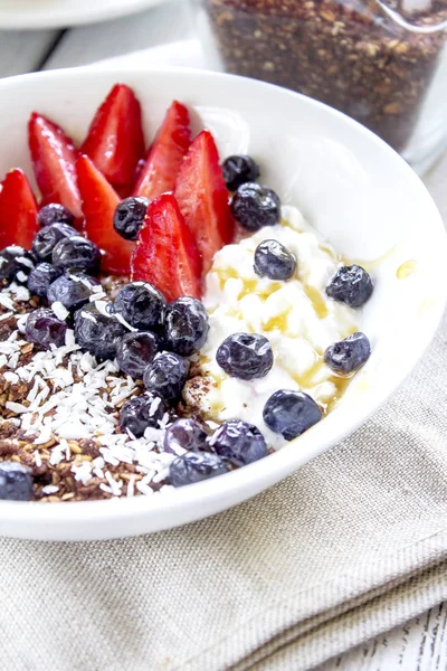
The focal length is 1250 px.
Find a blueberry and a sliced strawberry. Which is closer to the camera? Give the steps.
Blueberry: pixel (291, 413), depth: about 28.8 cm
Sliced strawberry: pixel (205, 198), depth: about 33.8 cm
Depths: 28.8 < 33.8
Closer to the camera: blueberry
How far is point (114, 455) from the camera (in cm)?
28.2
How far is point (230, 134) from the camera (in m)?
0.361
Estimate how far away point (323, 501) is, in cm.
29.7
